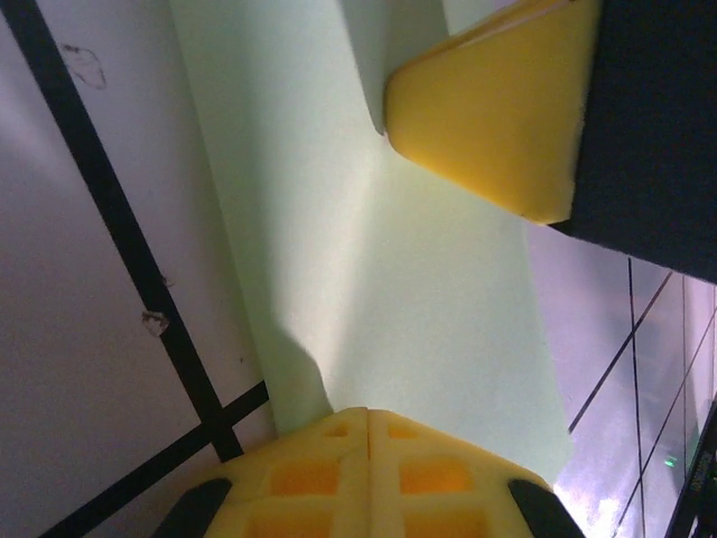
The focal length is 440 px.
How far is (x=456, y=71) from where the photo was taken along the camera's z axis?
0.243ft

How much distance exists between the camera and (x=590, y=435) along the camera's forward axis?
0.647 feet

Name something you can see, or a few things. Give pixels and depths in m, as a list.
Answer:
- paper [392,279]: 0.100 m

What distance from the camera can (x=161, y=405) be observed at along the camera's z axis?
67 mm

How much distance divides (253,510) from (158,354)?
0.026 m

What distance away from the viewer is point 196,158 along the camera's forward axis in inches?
2.66

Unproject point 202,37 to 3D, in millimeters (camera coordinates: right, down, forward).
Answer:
(-23, -35, 66)

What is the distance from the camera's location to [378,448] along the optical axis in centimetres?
7.3

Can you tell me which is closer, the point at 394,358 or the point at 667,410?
the point at 394,358

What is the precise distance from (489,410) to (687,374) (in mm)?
281

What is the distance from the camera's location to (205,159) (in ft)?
0.225

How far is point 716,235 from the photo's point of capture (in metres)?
0.067

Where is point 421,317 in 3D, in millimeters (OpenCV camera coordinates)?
(16, 11, 109)

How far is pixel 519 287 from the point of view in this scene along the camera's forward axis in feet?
0.457

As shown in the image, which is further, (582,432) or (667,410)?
(667,410)

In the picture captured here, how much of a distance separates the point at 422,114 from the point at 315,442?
0.062 metres

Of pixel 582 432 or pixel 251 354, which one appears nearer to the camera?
pixel 251 354

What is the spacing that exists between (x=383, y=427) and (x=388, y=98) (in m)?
0.064
